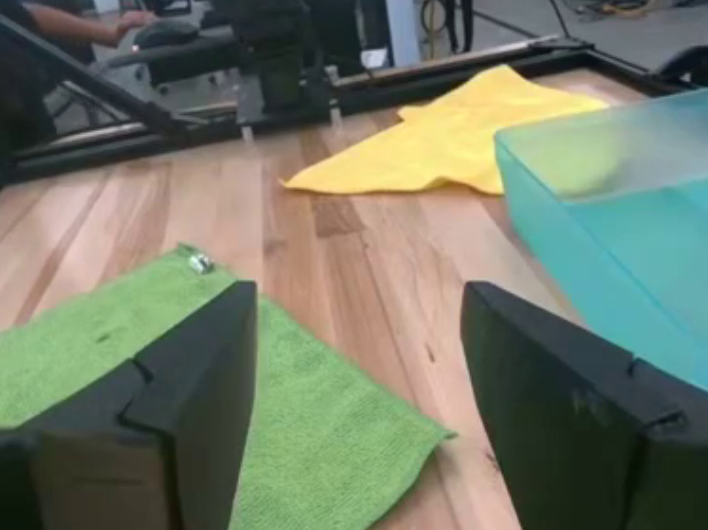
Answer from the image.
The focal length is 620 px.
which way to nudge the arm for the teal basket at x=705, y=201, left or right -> right
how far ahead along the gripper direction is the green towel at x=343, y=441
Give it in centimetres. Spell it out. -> fourteen centimetres
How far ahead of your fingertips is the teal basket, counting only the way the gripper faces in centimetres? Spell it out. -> thirty centimetres
